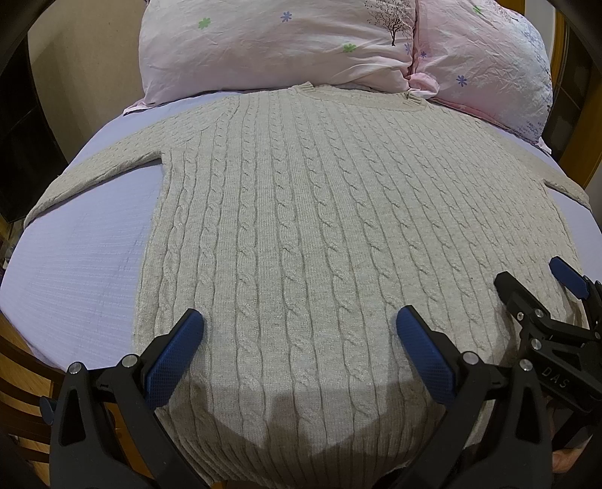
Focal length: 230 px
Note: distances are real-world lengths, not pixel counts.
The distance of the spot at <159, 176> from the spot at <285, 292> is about 0.173 metres.
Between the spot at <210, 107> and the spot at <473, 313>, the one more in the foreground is the spot at <473, 313>.
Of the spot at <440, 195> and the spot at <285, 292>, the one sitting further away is the spot at <440, 195>.
